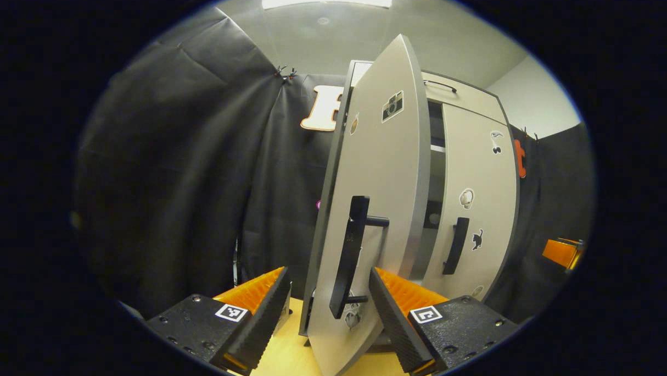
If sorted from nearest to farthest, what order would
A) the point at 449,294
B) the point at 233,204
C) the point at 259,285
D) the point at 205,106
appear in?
the point at 259,285 → the point at 449,294 → the point at 205,106 → the point at 233,204

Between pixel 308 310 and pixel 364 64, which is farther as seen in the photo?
pixel 364 64

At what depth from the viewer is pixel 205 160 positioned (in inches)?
17.61

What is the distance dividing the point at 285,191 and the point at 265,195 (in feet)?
0.313

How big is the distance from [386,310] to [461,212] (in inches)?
11.87

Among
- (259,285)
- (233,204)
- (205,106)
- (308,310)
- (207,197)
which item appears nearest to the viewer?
(259,285)

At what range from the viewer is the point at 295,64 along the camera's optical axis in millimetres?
894

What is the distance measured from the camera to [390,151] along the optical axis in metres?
0.169

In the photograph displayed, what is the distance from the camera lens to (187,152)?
371mm

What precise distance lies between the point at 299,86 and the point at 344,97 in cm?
62.5

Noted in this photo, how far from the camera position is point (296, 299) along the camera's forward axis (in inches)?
27.72

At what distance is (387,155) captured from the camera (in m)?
0.174

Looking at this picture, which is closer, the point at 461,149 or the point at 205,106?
the point at 461,149

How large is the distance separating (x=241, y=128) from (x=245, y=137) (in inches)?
1.79

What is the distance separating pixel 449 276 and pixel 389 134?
33.4 cm

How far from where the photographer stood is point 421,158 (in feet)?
0.406

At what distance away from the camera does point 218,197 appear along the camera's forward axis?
531mm

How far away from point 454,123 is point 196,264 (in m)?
0.882

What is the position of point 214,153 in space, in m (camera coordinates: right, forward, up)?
(-0.401, 0.485, 0.135)

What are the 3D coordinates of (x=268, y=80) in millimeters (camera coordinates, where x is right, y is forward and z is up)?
(-327, 686, 618)

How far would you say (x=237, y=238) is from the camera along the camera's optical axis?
65.6 cm

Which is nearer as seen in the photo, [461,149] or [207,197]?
[461,149]

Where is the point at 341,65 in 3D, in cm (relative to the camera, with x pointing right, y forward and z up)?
(5.3, 90.2, 92.7)
